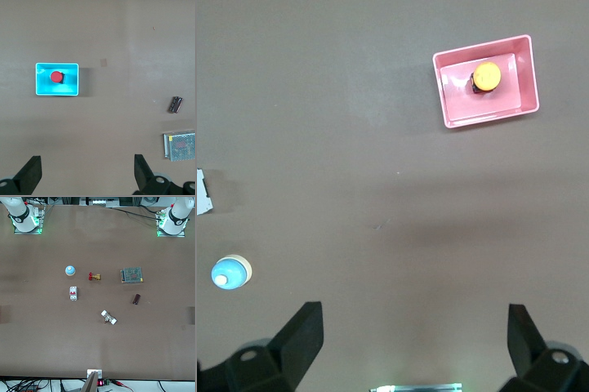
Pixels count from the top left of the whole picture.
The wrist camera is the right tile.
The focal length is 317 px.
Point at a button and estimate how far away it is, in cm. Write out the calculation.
Location: (486, 75)
Endpoints: (486, 61), (486, 91)
Size in pixels = 91 - 61 = 30 px
Physical size ~ 4.1 cm
Depth = focal length * physical size / size in pixels = 317 * 4.1 / 30 = 43.3 cm
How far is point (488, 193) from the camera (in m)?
0.572
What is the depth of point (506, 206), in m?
0.578
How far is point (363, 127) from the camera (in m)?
0.545
